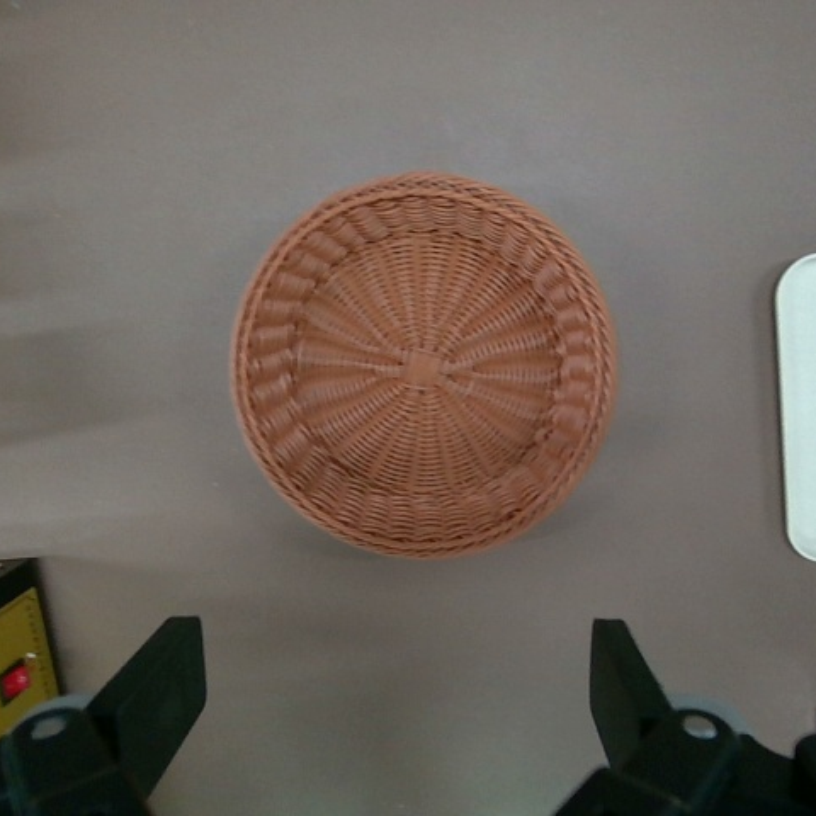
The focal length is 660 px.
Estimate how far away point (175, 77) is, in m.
0.517
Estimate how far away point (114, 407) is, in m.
0.561
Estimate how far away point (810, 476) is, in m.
0.570
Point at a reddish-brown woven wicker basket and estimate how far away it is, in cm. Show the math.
Location: (422, 347)
Edge pixels: (424, 174), (424, 556)
Size in pixels = 556 - 174 = 382 px
Actual size ~ 29.1 cm
Distance from the camera = focal length * actual size / size in pixels = 660 * 29.1 / 382 = 50.3 cm
